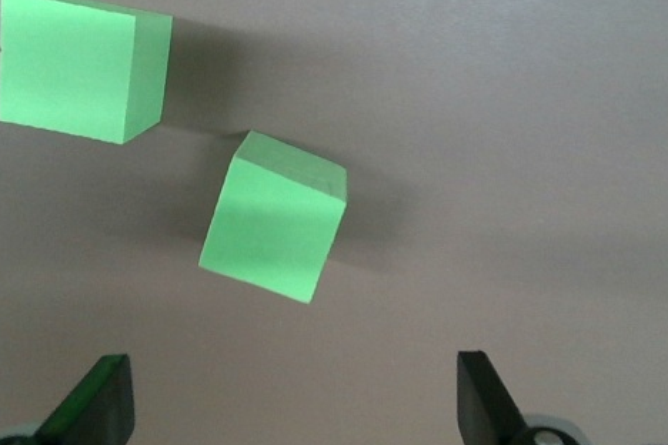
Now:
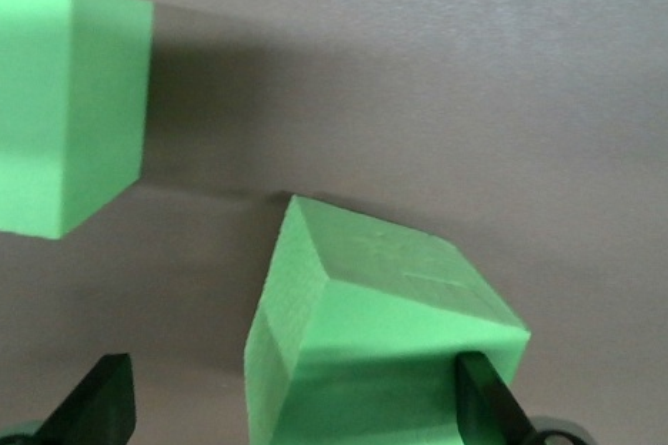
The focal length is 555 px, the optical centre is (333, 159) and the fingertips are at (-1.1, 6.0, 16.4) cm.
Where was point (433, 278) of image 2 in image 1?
[307, 174]
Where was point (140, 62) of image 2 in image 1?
[164, 52]
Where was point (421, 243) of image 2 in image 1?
[319, 163]
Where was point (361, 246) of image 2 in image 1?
[272, 154]
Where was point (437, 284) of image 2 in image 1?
[306, 177]
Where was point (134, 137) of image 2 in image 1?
[159, 95]
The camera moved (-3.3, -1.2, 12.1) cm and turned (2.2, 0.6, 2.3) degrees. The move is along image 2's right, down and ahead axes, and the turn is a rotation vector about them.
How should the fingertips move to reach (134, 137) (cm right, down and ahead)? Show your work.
Match in image 1: (159, 95)
Lens distortion: small, but the point shifts too little to triangulate reliably
Estimated depth ≈ 18.0 cm
Right of the camera = (x - centre x) * depth / focal length = (134 - 333) * 18.0 / 555 = -6.5 cm
Down from the camera = (y - centre y) * depth / focal length = (137 - 159) * 18.0 / 555 = -0.7 cm
Offset = (right, down, depth) - fingertips = (-6.5, -0.7, 18.0) - (-1.1, 6.0, 16.4) = (-5.4, -6.7, 1.6) cm
Would closing now pinch that exact spot? no
